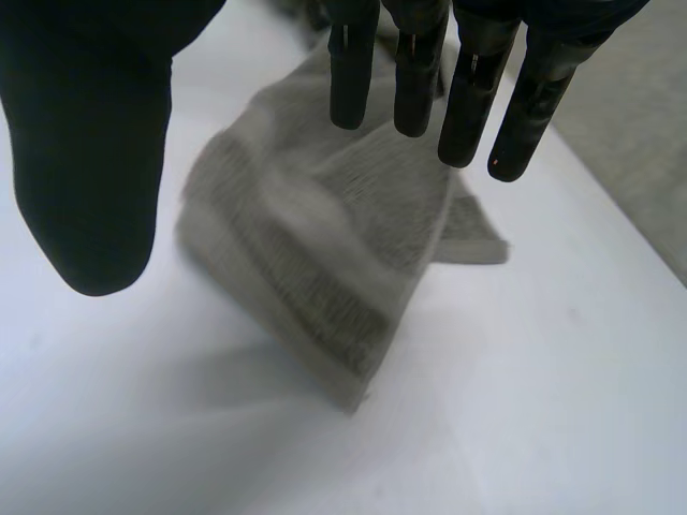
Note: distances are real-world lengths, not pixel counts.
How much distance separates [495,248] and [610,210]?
271mm

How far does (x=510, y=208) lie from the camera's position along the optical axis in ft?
1.830

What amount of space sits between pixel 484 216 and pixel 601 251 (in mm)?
179

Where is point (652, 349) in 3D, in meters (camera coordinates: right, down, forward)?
(0.358, 0.109, 0.479)

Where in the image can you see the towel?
[323,247]

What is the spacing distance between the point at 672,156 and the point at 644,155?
3.5cm

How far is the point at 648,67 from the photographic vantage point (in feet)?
2.036

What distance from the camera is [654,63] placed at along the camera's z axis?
0.615m

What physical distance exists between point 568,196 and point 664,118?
17.5 centimetres

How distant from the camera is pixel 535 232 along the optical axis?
542mm

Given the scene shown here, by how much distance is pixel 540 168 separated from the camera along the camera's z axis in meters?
0.636

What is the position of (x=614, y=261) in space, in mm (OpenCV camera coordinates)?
(366, 10, 558)

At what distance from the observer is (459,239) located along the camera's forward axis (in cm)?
47.9

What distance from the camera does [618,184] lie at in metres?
0.649

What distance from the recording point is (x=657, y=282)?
1.835 ft

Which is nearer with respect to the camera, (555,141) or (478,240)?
(478,240)
